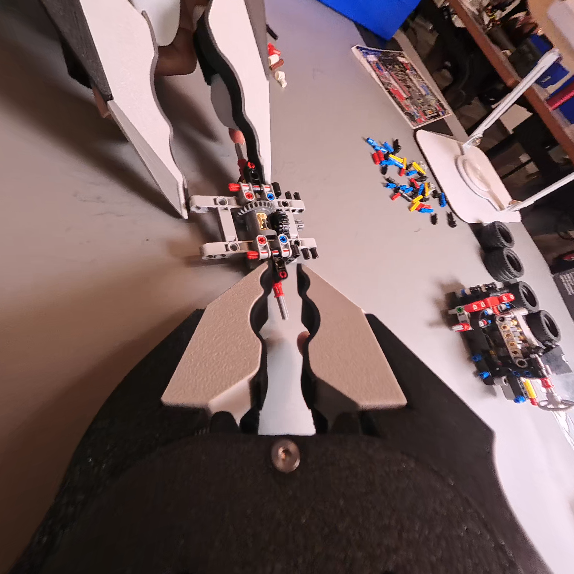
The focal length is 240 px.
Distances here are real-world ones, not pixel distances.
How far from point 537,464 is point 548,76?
7.316 feet

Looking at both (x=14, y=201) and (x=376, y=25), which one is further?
(x=376, y=25)

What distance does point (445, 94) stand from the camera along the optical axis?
58.72 inches

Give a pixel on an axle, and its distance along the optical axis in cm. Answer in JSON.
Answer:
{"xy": [281, 298], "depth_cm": 15.8}

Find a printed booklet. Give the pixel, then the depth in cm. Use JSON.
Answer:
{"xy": [401, 84], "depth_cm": 42.1}

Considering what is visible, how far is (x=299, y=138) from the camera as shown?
0.248 metres

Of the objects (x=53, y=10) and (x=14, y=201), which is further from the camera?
(x=14, y=201)

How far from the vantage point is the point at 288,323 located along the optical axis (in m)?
0.170

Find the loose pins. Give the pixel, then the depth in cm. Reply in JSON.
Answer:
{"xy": [408, 187], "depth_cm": 29.9}

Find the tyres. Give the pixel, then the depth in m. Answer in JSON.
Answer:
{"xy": [503, 251], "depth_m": 0.310}

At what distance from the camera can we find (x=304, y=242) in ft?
0.593

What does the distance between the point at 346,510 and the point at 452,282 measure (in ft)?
0.973

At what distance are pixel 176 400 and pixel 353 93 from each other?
41.9cm

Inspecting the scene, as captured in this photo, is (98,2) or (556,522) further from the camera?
(556,522)

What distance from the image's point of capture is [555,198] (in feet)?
4.485

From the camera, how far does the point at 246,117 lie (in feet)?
0.486

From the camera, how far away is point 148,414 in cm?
6.0

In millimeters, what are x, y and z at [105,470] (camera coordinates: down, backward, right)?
(38, -51, -38)

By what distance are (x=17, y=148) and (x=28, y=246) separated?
0.205 feet

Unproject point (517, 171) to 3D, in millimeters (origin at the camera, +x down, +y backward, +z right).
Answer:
(-975, -2036, 1948)

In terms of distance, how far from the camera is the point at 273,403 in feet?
0.482
